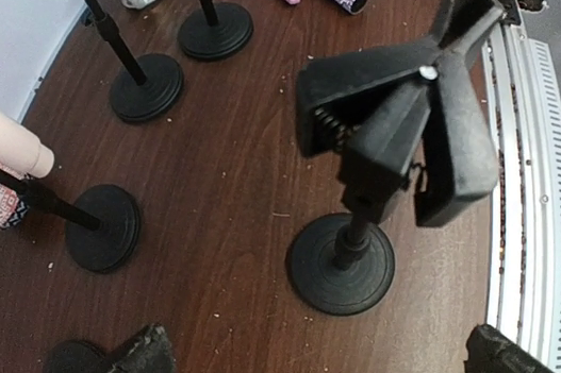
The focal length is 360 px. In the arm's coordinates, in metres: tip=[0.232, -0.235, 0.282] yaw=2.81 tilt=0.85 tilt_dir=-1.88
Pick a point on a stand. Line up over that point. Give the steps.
Stand: pixel (144, 90)
Where the gripper would land: (326, 327)
Offset right in the image ≈ -0.241 m
Offset up in the image ≈ 0.279 m
Image right, in the arm's axes = (cos(yaw), sin(yaw)) = (cos(2.81), sin(2.81)) = (-0.946, 0.326)
Image up, in the arm's axes = (-sin(yaw), cos(yaw)) = (-0.326, -0.946)
Move = offset right · image right + offset up · image up = -0.241 · (-0.946, 0.326) + 0.279 · (-0.326, -0.946) = (0.137, -0.343) m
New position = tip + move = (0.232, -0.235) + (0.137, -0.343) = (0.369, -0.578) m
Distance to move = √(0.137² + (-0.343)²) = 0.369 m
Lined up before the move (within 0.02 m)? 0.369 ≥ 0.02, so no
